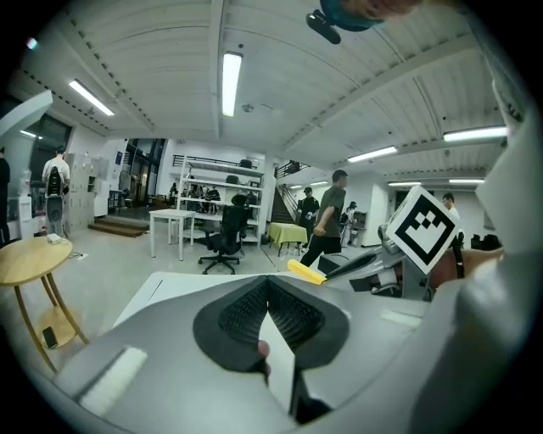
From where the picture was taken, the surface at (153, 249) is about 1.63 m away.
The estimated depth of the surface at (267, 194) from the camera is 3.46 m.
The image puts the surface at (343, 144) at a depth of 2.79 m.
distance from the surface at (153, 249) to the surface at (264, 191) is roughly 2.77 m
In camera coordinates, the surface at (277, 120) has a depth of 2.40 m.
Depth comparison of the surface at (373, 228) and the surface at (273, 125): the farther is the surface at (373, 228).
